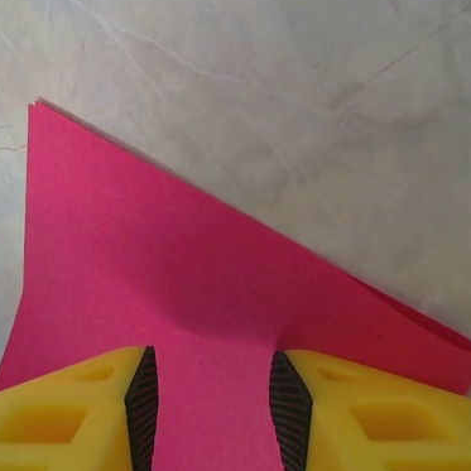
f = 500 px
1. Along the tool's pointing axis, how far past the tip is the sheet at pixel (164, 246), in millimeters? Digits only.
14
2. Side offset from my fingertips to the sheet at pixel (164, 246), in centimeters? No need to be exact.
1 left
